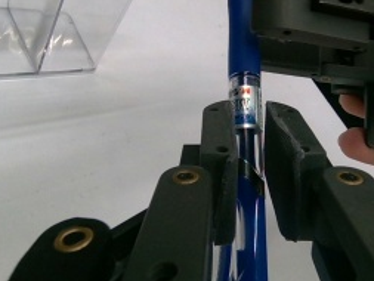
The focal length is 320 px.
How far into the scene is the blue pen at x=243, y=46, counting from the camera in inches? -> 4.0 inches
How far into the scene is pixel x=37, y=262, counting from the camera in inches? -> 2.2 inches
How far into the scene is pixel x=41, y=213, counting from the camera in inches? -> 6.9 inches
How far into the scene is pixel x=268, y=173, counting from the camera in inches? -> 3.7 inches
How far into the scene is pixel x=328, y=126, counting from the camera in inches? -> 15.4 inches
